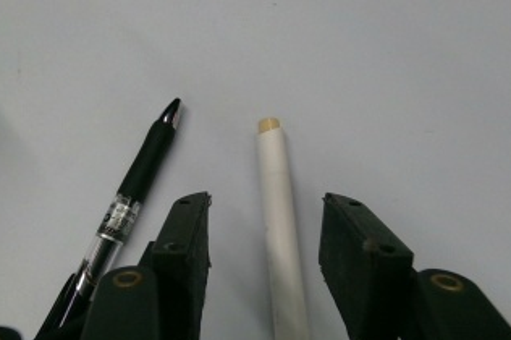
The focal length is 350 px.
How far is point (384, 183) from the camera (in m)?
0.162
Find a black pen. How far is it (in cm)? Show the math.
Position in the image: (99, 263)
Edge pixels: (105, 214), (130, 228)
Apparent span = √((130 - 105)² + (228 - 214)²) = 29 px
Physical span ≈ 1.2 cm
Depth = focal length · physical span / apparent span = 350 · 1.2 / 29 = 14.5 cm
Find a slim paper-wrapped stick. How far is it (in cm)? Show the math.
Position in the image: (291, 332)
Edge pixels: (268, 255), (298, 252)
Apparent span = √((298 - 268)² + (255 - 252)²) = 30 px
Physical span ≈ 1.2 cm
Depth = focal length · physical span / apparent span = 350 · 1.2 / 30 = 14.0 cm
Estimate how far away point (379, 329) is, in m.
0.071
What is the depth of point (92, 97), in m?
0.177
